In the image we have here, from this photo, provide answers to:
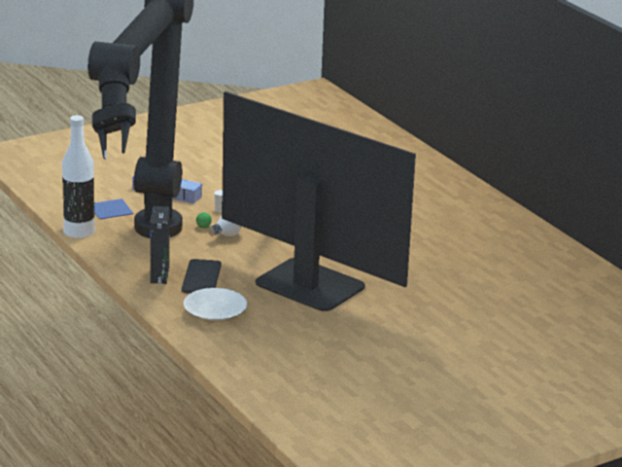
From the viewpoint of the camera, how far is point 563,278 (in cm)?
441.3

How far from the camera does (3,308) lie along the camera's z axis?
577.2cm

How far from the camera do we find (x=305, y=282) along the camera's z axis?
430.3cm

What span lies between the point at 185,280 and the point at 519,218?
91.4cm

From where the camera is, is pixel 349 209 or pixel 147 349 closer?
pixel 349 209

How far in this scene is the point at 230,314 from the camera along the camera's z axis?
4195 mm

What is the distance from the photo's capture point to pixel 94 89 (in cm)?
736.5

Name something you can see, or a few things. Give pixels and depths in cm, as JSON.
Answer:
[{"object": "plate", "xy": [215, 304], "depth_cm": 423.7}, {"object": "monitor", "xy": [317, 199], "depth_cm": 420.0}]

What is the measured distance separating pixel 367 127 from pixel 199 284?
3.427ft

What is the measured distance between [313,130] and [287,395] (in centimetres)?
62.9

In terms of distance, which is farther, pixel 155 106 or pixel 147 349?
pixel 147 349

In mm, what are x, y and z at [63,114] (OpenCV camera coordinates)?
(-953, -459, 7139)

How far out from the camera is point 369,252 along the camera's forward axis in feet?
13.733

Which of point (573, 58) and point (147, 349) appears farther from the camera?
point (147, 349)

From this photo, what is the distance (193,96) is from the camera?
24.075 ft

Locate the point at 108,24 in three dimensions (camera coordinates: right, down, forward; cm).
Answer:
(-81.3, -83.7, 743.6)

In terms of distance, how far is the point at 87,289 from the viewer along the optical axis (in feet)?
19.366

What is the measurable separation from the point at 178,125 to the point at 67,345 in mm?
858
